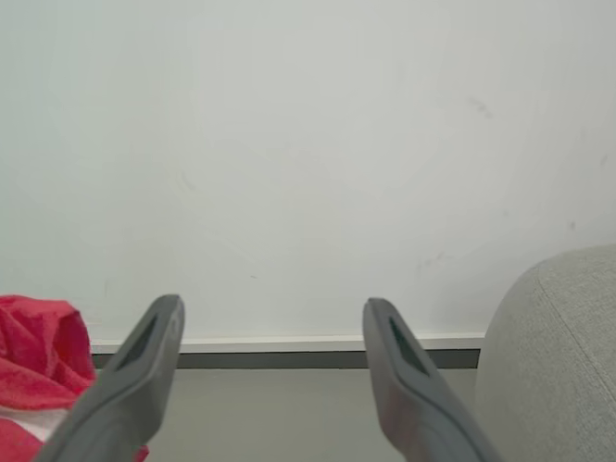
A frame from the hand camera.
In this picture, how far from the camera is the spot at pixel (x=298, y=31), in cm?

Approximately 61.1 centimeters.

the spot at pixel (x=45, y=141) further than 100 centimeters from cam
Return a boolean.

False

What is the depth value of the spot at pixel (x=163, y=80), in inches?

Estimated at 25.7 inches.

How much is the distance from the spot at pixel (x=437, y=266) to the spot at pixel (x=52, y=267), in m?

Estimated: 0.685 meters.

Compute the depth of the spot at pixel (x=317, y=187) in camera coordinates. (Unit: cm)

I'd estimate 69.2 centimeters.

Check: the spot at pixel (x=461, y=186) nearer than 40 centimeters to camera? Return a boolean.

False

